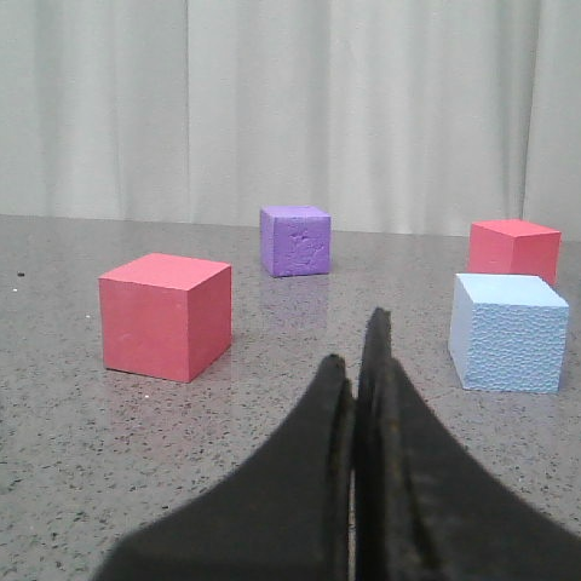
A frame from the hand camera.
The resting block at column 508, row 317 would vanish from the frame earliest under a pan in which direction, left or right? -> Left.
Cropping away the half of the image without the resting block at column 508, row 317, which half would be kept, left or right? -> Right.
